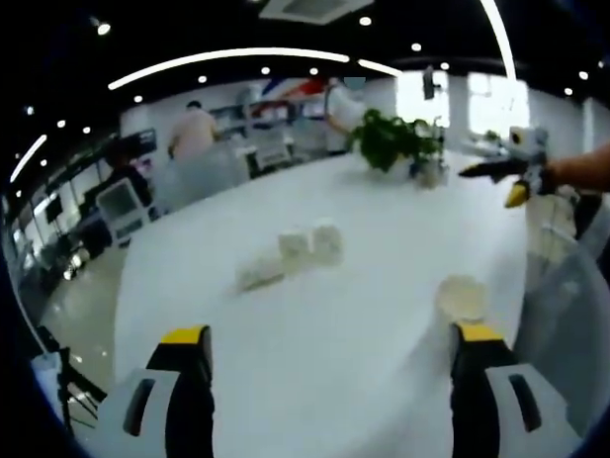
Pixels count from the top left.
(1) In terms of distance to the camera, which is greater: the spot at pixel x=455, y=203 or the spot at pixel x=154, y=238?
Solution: The spot at pixel x=154, y=238, by depth.
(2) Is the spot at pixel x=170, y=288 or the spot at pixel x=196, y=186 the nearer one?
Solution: Should be the spot at pixel x=170, y=288.
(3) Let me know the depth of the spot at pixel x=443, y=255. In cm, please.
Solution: Its depth is about 36.6 cm.
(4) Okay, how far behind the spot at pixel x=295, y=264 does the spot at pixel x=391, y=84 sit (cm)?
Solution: 437.4 cm farther.
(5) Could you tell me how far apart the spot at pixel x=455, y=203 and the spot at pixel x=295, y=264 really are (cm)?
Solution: ~56.8 cm
